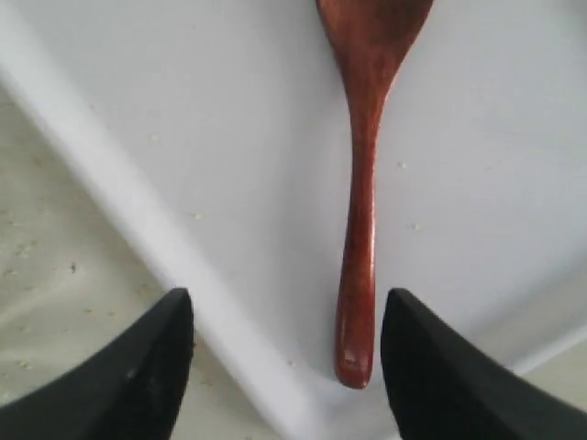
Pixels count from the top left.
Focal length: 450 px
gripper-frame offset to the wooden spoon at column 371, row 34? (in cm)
right by 2.8 cm; up by 7.1 cm; forward by 6.0 cm
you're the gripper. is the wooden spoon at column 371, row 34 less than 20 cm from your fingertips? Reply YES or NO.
YES
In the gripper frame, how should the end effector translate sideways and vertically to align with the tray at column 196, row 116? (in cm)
left by 3.5 cm; up by 4.1 cm
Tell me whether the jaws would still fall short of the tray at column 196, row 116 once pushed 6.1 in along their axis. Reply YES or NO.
NO
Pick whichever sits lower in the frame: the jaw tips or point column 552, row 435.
point column 552, row 435
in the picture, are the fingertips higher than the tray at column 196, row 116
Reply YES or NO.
NO
